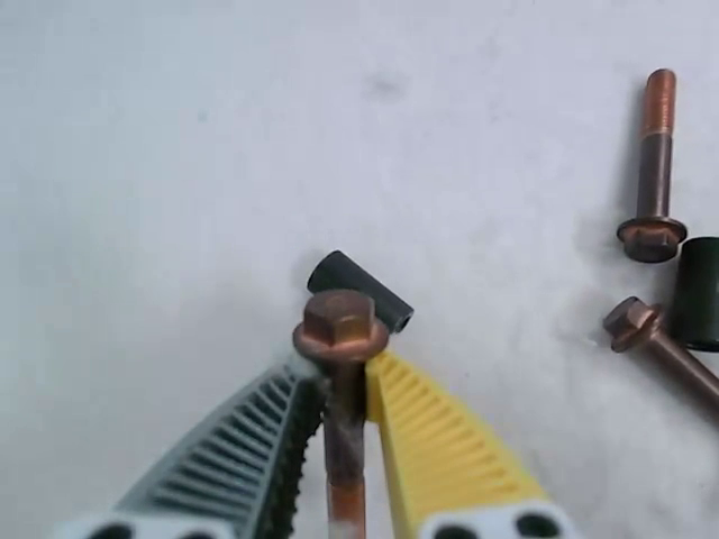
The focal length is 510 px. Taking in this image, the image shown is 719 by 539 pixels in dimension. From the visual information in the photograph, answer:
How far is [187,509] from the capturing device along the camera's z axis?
0.258 ft

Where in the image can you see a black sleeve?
(364,288)

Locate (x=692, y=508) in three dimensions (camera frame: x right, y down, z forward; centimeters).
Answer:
(10.4, 7.5, 15.9)

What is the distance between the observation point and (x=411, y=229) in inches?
7.78

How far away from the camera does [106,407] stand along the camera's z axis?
0.187 metres

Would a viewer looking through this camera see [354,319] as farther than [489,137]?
No

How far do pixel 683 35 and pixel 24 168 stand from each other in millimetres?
291

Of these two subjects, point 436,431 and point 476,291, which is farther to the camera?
point 476,291

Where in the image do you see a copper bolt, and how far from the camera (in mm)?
(340, 327), 107 mm

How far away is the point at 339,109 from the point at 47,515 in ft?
0.621

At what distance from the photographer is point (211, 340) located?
0.628 feet

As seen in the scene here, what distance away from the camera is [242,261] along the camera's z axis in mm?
201

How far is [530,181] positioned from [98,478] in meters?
0.193

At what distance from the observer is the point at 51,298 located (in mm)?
204

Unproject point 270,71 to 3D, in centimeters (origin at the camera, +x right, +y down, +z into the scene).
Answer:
(-4.1, -8.9, 22.8)

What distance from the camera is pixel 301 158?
21.3cm

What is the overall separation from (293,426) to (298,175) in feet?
0.437

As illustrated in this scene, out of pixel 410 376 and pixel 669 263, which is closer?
pixel 410 376

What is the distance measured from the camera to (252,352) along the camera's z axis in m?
0.188
